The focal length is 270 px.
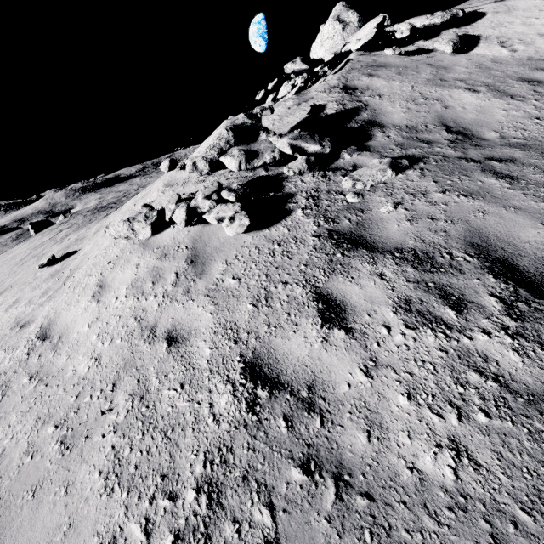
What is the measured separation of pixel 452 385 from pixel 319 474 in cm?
133

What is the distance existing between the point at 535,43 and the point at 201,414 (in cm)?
1313

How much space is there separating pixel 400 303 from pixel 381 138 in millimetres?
4542

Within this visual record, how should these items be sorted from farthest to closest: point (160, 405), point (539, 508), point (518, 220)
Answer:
point (518, 220)
point (160, 405)
point (539, 508)

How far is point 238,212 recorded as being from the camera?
15.3 ft

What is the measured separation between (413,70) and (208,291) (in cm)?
927

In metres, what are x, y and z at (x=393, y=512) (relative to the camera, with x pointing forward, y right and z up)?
(1.84, 0.83, -1.63)

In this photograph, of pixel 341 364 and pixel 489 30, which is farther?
pixel 489 30

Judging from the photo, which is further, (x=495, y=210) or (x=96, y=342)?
(x=96, y=342)

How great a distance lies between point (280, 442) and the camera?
2.33m

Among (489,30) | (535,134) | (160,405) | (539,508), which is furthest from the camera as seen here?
(489,30)

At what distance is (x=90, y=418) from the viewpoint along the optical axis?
9.99ft

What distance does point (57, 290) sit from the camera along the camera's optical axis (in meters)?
6.20

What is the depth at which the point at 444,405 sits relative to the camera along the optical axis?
2219 mm

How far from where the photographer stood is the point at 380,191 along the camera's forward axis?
4.45 meters

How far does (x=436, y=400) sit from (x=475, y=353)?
0.59 meters

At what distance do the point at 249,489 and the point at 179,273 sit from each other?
3097 mm

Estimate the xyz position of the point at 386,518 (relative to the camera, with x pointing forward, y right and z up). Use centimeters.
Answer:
(182, 77, -166)

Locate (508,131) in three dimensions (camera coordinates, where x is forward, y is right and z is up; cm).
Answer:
(527, 459, 273)

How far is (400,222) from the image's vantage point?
3.83m

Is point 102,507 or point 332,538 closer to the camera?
point 332,538

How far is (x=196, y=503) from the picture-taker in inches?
83.7

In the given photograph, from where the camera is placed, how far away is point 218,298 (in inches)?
146
